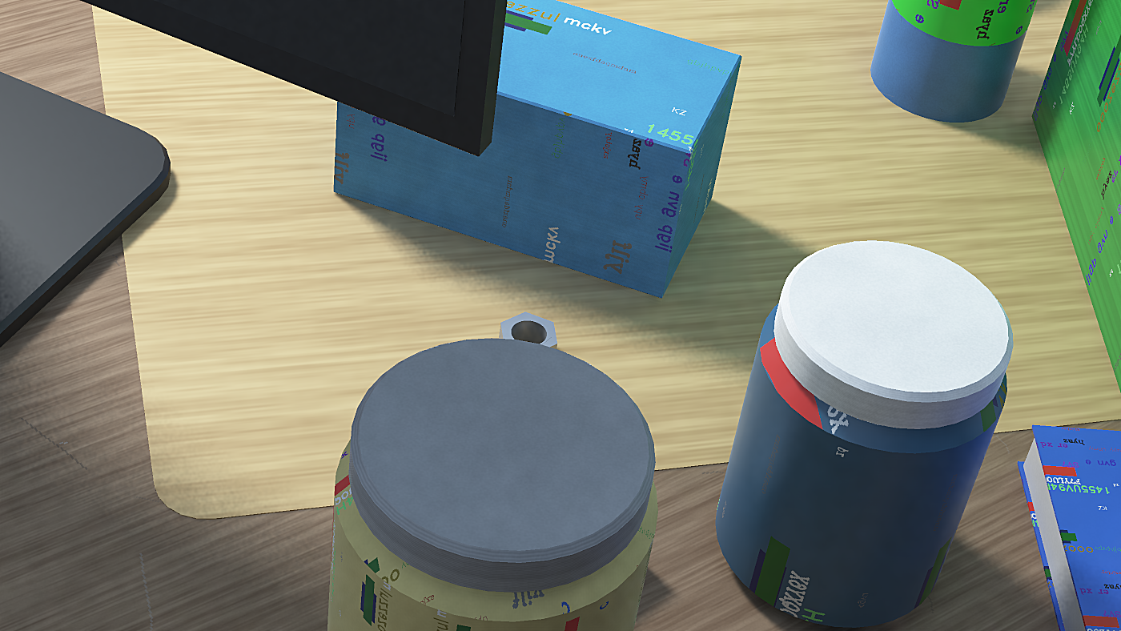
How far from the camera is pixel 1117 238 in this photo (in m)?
0.73

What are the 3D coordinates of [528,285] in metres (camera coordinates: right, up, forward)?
(-0.012, 0.011, 0.729)

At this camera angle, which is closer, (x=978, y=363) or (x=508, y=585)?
(x=508, y=585)

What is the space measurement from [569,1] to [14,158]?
0.26 m

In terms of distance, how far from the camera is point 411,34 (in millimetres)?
549

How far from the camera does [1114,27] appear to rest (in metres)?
0.75

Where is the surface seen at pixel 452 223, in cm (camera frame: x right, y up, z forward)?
(-4.1, 3.5, 74.4)

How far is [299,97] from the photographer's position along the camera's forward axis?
0.80 meters

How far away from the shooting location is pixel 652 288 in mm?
730

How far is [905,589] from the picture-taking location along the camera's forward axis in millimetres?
613

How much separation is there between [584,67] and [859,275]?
0.555ft

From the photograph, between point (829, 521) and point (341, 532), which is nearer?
point (341, 532)

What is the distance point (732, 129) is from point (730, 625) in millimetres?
263

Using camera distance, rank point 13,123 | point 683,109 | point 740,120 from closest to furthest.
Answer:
point 683,109
point 13,123
point 740,120

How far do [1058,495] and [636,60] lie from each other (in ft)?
0.72

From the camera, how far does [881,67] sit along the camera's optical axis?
0.84 meters

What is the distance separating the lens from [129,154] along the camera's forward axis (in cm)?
74.3
